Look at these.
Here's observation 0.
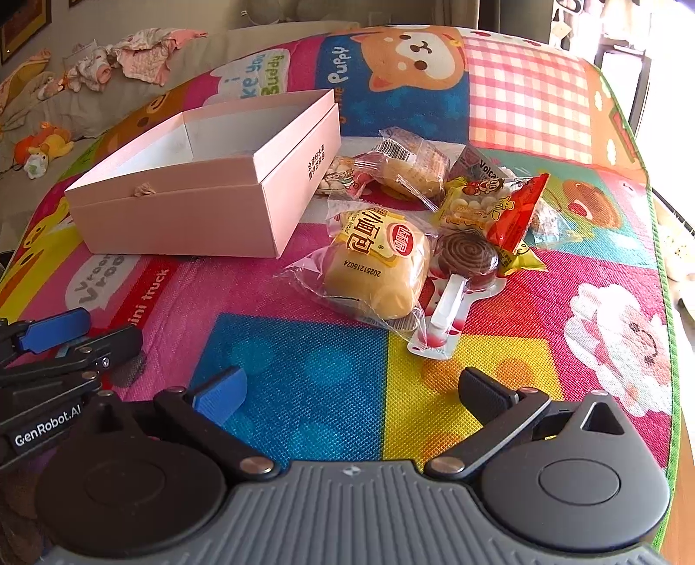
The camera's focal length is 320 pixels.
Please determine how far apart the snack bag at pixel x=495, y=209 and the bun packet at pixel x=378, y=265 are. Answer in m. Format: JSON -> {"estimate_m": 0.101}
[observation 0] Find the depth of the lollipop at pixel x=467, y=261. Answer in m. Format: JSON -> {"estimate_m": 0.199}
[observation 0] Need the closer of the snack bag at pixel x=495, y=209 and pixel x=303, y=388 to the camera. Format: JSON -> {"estimate": "pixel x=303, y=388"}
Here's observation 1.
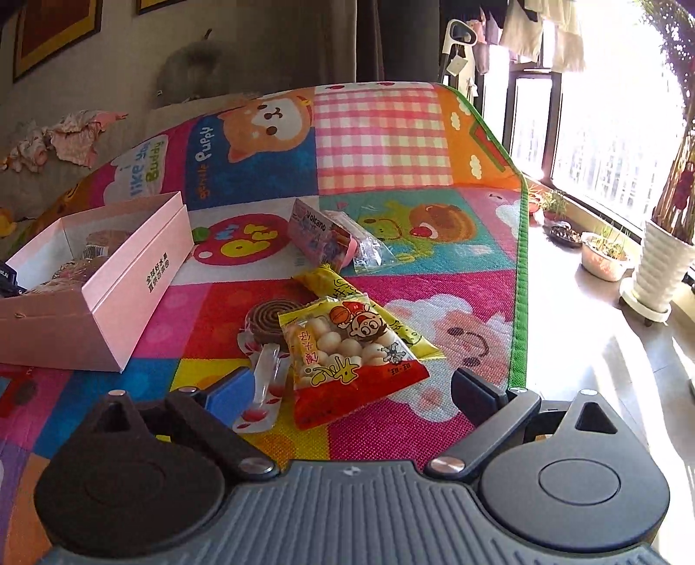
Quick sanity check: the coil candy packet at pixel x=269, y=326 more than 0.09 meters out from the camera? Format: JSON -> {"estimate": true}
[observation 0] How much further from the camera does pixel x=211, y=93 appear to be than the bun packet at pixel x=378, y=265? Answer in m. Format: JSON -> {"estimate_m": 0.204}
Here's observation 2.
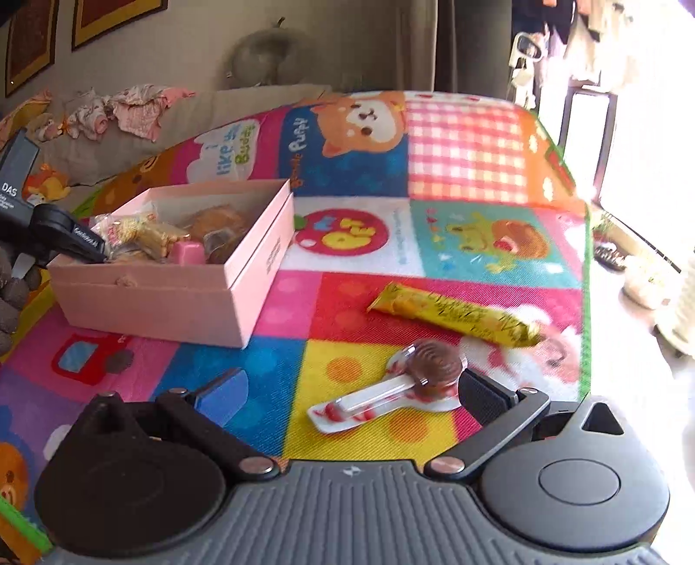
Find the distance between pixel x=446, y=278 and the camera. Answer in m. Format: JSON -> {"estimate_m": 0.314}
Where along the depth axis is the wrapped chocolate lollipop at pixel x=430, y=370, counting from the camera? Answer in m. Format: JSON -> {"estimate_m": 0.194}
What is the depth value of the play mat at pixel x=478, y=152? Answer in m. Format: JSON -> {"estimate_m": 0.450}
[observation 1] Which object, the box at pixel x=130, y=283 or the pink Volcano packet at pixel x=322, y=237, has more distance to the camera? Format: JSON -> {"estimate": "pink Volcano packet"}
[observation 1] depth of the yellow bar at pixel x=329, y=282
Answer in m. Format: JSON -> {"estimate_m": 0.241}
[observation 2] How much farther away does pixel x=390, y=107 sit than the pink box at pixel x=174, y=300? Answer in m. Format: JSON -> {"estimate_m": 0.262}
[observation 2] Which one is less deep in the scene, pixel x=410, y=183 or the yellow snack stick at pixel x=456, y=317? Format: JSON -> {"estimate": "yellow snack stick at pixel x=456, y=317"}
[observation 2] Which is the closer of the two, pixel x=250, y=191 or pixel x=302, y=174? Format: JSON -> {"estimate": "pixel x=250, y=191"}
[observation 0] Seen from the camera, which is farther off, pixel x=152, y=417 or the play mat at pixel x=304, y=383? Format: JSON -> {"estimate": "play mat at pixel x=304, y=383"}
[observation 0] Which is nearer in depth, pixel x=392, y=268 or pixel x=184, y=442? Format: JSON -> {"estimate": "pixel x=184, y=442"}
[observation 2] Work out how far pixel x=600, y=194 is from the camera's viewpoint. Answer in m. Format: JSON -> {"estimate_m": 2.002}
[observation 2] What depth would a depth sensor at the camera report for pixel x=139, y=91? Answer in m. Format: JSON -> {"estimate_m": 0.918}
